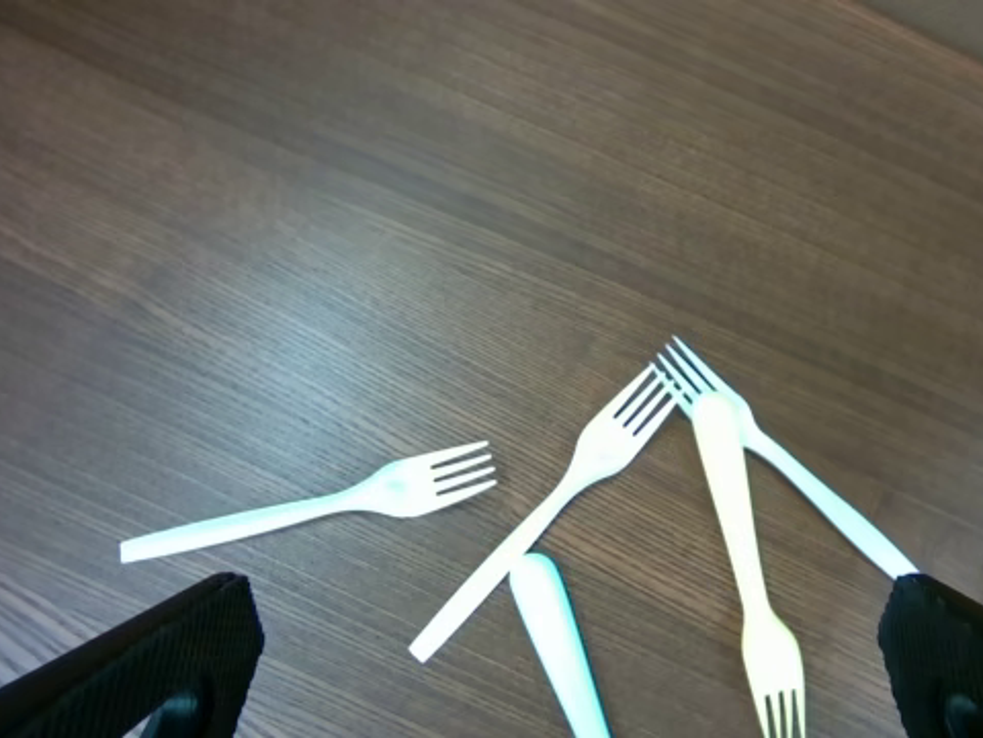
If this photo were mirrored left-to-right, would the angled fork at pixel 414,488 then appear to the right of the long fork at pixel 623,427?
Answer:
yes
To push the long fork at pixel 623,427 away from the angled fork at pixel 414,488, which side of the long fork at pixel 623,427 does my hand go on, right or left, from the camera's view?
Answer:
left
